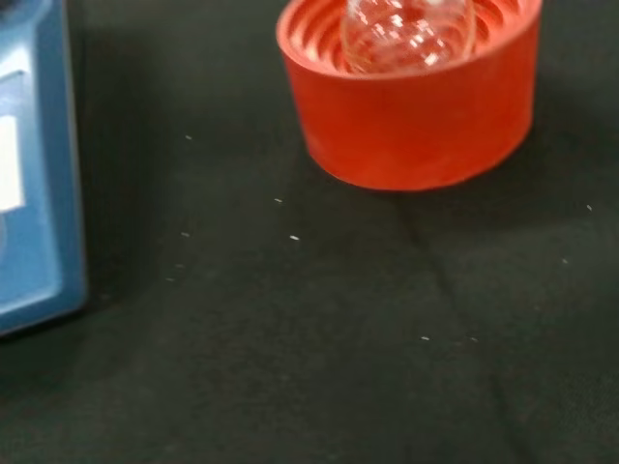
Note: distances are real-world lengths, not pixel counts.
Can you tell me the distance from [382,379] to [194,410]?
5.5 cm

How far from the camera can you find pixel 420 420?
0.516 ft

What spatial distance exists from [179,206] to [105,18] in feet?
0.676

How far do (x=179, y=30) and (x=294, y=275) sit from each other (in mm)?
213

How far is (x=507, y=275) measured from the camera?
184mm

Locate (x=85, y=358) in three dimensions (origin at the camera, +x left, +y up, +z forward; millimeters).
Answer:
(74, -41, 195)

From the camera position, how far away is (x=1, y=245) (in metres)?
0.191

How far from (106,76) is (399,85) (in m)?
0.202

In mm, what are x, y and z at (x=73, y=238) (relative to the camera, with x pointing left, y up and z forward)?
(81, -2, 203)

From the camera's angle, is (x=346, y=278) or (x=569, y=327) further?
(x=346, y=278)

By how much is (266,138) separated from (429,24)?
8.6 centimetres

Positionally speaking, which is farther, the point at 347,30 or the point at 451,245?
the point at 347,30

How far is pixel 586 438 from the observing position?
146 millimetres

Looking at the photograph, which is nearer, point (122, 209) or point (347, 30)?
point (347, 30)

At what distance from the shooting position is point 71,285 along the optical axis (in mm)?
191

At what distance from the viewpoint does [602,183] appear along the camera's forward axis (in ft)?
0.666

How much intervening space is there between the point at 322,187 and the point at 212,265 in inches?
2.08

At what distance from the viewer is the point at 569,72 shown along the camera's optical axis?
249 mm

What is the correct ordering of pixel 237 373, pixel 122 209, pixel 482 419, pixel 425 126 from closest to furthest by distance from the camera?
pixel 482 419 < pixel 237 373 < pixel 425 126 < pixel 122 209

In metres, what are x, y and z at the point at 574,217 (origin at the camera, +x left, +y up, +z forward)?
(-0.086, 0.005, 0.195)

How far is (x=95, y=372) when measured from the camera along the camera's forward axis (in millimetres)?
190

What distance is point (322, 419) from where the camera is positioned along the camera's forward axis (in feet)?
0.536

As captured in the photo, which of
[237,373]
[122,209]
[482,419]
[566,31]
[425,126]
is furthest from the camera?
[566,31]
